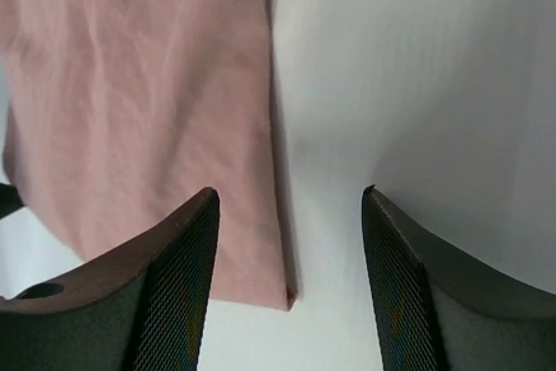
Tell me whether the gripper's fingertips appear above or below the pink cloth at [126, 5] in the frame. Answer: The gripper's fingertips appear below the pink cloth at [126, 5] in the frame.
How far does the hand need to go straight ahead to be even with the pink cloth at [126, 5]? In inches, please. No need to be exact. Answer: 3 inches from the fingertips.
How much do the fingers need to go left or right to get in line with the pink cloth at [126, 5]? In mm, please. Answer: Roughly 62 millimetres to the left for the pink cloth at [126, 5].
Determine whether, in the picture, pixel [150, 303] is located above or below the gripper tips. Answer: In the picture, pixel [150, 303] is below the gripper tips.
